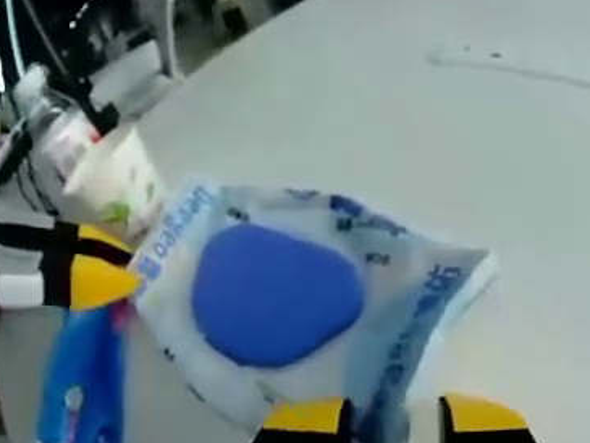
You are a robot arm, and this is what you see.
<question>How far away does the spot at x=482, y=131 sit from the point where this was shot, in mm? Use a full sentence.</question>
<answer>The distance from the camera to the spot at x=482, y=131 is 201 mm.</answer>
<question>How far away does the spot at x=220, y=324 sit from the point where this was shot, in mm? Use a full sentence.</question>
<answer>The distance from the camera to the spot at x=220, y=324 is 173 mm.</answer>
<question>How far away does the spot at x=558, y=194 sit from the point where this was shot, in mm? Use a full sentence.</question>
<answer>The distance from the camera to the spot at x=558, y=194 is 147 mm.</answer>
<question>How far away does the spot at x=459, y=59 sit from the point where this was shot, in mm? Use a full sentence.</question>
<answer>The distance from the camera to the spot at x=459, y=59 is 276 mm.</answer>
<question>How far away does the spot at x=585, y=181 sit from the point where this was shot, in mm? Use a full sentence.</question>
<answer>The distance from the camera to the spot at x=585, y=181 is 143 mm.</answer>
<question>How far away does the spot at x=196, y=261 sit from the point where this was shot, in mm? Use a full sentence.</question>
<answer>The distance from the camera to the spot at x=196, y=261 is 219 mm.</answer>
